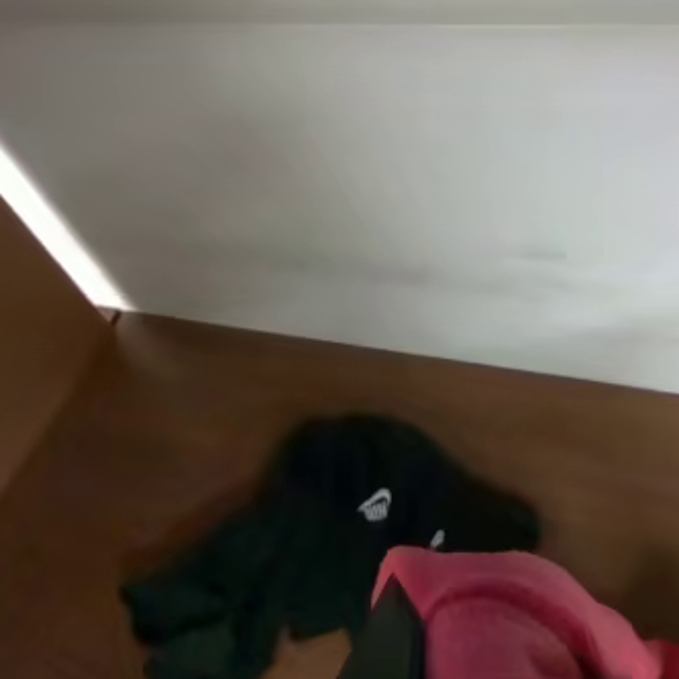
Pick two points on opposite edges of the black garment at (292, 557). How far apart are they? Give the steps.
Real size ≈ 29.3 cm
Endpoints: (142, 644), (454, 465)
Size in the image = √((454 - 142)² + (644 - 465)²) = 360 px
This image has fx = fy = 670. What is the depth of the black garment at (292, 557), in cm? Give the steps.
Distance from the camera = focal length × real size / size in the image = 670 × 29.3 / 360 = 54.5 cm
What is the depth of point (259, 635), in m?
0.54
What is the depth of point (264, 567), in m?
0.57
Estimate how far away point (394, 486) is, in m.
0.59
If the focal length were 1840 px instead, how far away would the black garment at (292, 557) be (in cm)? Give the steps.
Distance from the camera = focal length × real size / size in the image = 1840 × 29.3 / 360 = 149.8 cm
